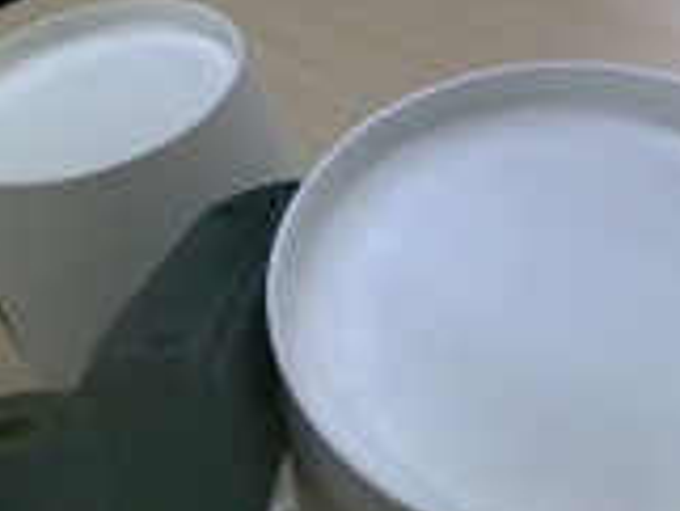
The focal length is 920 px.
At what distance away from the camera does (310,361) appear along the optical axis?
0.080 m

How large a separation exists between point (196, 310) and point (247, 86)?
8.8 cm

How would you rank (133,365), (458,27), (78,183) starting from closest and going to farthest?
(133,365), (78,183), (458,27)

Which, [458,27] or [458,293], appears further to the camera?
[458,27]

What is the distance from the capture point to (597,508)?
0.068 m

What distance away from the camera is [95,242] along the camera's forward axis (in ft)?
0.491

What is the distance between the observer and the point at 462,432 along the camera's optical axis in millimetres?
74

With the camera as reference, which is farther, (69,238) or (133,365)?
(69,238)

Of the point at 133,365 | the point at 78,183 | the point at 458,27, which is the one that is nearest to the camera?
the point at 133,365

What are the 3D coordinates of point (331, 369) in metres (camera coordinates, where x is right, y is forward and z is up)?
(0.000, 0.079, -0.010)

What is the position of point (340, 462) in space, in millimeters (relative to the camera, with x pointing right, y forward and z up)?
(0, 72, -16)

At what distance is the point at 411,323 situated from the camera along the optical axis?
3.21 inches

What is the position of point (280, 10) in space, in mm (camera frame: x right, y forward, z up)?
(-29, 472, 126)

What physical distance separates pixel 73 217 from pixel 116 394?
7.9 centimetres

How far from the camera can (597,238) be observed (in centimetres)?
8.5

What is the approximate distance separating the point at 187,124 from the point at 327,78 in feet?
0.913

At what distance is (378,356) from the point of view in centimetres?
8.0

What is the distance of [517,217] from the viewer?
87 mm

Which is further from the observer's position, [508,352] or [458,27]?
[458,27]

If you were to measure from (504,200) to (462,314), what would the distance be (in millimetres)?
14

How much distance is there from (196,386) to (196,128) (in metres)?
0.083

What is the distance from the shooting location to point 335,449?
0.072 m
